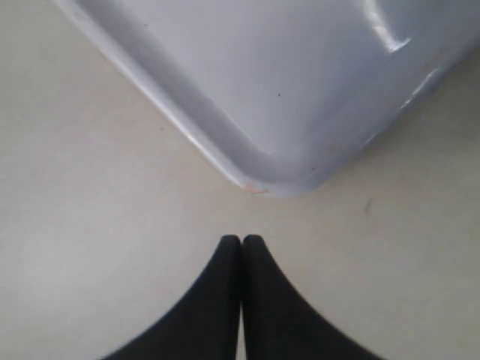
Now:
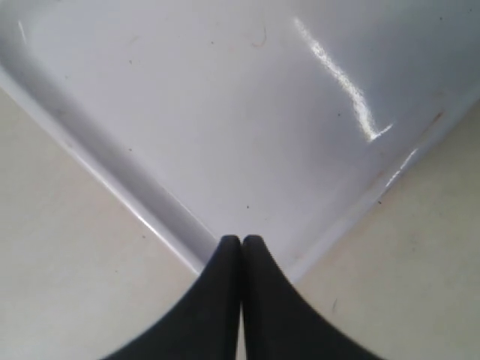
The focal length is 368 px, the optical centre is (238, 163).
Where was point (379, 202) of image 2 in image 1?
[432, 90]
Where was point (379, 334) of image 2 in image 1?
[418, 237]
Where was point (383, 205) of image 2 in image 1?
[437, 94]
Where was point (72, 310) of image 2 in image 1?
[91, 204]
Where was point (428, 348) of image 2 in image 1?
[471, 253]
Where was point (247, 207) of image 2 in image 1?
[278, 96]
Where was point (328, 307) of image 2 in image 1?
[363, 208]
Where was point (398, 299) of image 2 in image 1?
[443, 201]
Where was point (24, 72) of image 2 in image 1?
out of view
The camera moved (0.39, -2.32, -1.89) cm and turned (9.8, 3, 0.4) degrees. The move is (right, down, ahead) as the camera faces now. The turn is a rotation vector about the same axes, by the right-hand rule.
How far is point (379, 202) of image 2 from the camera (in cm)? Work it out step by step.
Match in image 1: (432, 90)
Lens distortion: small
With the camera's turn undone = (432, 90) rotated by (-9.8, -3, -0.4) degrees = (404, 154)
Disparity in y = 154 - 202 = -48 px
Pixels from centre = 154 - 163 = -9 px
Depth = (focal length * move down - pixels from centre * move ahead) / disparity = (368 * (-2.32) - (-9) * (-1.89)) / (-48) = (-853.76 - 17.01) / (-48) = -870.77 / (-48) = 18.1 cm
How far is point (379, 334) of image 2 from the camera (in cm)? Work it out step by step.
Match in image 1: (418, 237)
Lens distortion: small
With the camera's turn undone = (418, 237) rotated by (-9.8, -3, -0.4) degrees = (404, 302)
Disparity in y = 302 - 334 = -32 px
Pixels from centre = 302 - 163 = 139 px
Depth = (focal length * move down - pixels from centre * move ahead) / disparity = (368 * (-2.32) - 139 * (-1.89)) / (-32) = (-853.76 - (-262.71)) / (-32) = -591.05 / (-32) = 18.5 cm
